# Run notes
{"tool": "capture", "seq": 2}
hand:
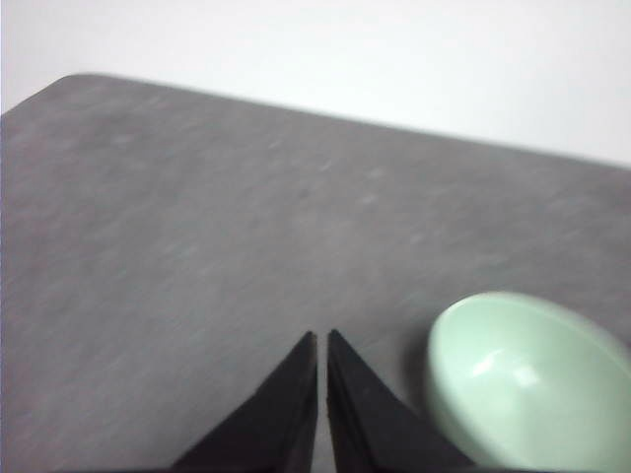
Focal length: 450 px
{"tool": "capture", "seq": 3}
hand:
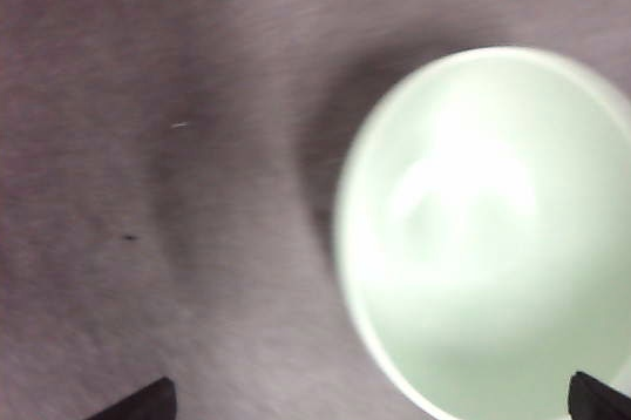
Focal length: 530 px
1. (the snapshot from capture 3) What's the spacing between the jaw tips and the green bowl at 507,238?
136mm
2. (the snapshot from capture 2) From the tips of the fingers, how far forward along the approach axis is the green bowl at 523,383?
150mm
